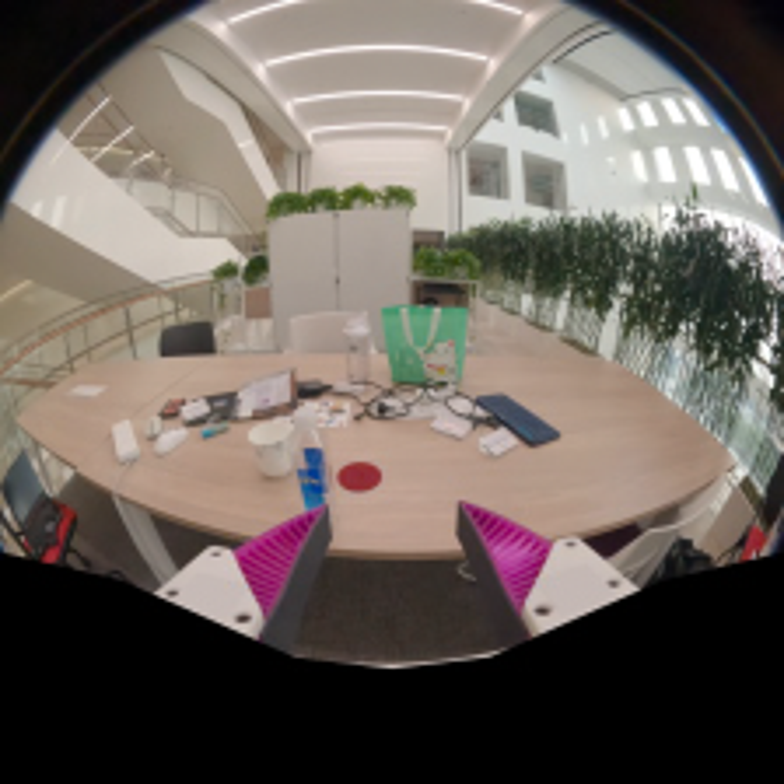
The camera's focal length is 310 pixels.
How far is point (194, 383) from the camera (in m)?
1.037
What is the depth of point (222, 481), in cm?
55.6
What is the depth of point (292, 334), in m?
1.423
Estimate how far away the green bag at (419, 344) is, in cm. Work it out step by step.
Real size ≈ 25.4 cm
Edges: (386, 344), (463, 344)
Size in pixels = 463 - 386 = 77 px
Depth = focal length × real size / size in pixels = 310 × 25.4 / 77 = 102.3 cm
